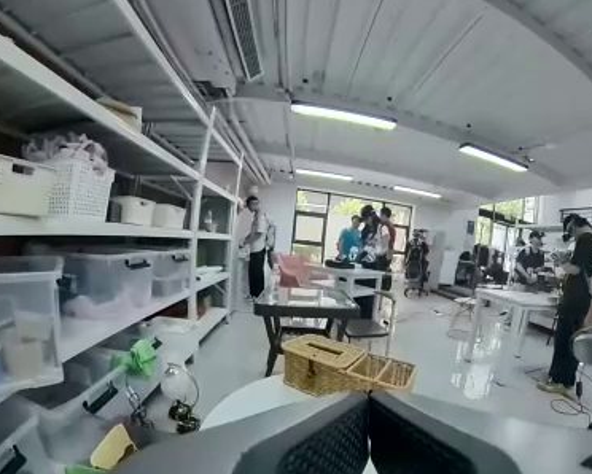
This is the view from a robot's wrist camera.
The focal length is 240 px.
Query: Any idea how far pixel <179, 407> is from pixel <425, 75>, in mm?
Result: 3448 mm
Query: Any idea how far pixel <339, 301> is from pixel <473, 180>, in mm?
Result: 4669 mm
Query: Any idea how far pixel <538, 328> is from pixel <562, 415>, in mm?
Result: 2691 mm
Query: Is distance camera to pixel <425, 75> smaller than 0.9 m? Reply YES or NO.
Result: NO
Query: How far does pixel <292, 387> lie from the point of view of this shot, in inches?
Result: 20.4 in
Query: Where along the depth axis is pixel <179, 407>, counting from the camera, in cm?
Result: 119.3 cm
